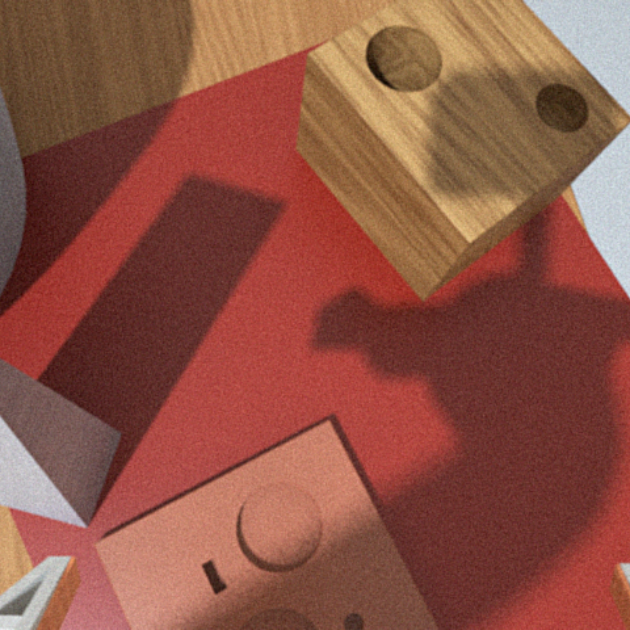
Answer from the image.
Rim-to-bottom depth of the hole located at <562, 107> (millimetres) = 13
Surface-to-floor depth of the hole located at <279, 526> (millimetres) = 6
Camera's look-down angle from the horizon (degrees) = 73
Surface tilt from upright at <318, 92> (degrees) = 0
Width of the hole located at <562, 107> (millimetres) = 24
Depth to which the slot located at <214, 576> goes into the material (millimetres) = 7
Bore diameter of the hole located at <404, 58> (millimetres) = 33
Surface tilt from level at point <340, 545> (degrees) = 0
